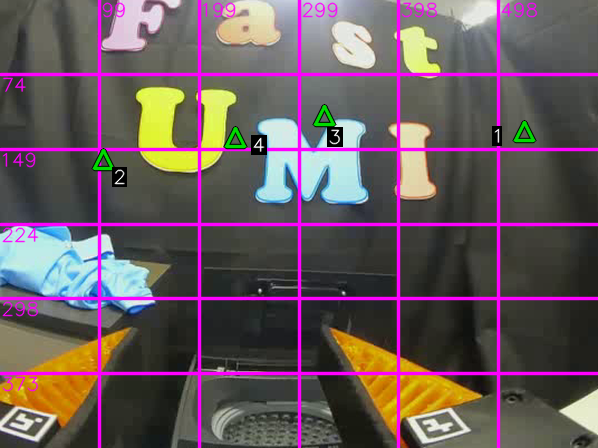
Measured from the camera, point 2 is 96.2 centimetres away.
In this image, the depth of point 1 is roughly 98.0 centimetres.
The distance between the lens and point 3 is 113.0 centimetres.
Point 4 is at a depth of 110.5 centimetres.
